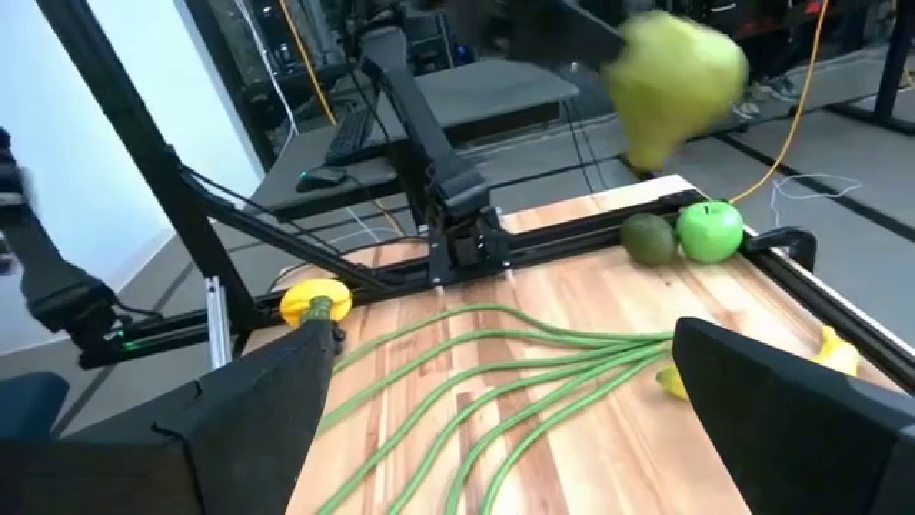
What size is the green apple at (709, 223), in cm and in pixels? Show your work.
Real size ≈ 8.1 cm
Opposite edges: (709, 200), (709, 262)
Size in pixels = 262 - 200 = 62 px
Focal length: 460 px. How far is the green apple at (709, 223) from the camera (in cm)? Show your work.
Distance from the camera = focal length * real size / size in pixels = 460 * 8.1 / 62 = 60.1 cm
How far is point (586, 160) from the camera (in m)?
3.149
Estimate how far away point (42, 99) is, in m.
2.372
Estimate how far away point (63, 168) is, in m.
2.454
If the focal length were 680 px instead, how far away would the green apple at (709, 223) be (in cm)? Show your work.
Distance from the camera = focal length * real size / size in pixels = 680 * 8.1 / 62 = 88.8 cm
